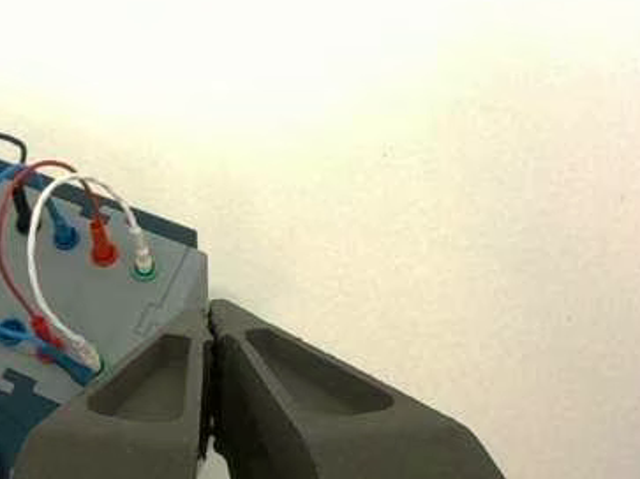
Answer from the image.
### Depth estimate for the spot at 496,51, please. [cm]
~58.6 cm

### Depth estimate for the spot at 406,157, please. [cm]
~52.9 cm

### Depth estimate for the spot at 44,471, please. [cm]
~7.1 cm

### Depth estimate for the spot at 515,108, please. [cm]
~56.1 cm

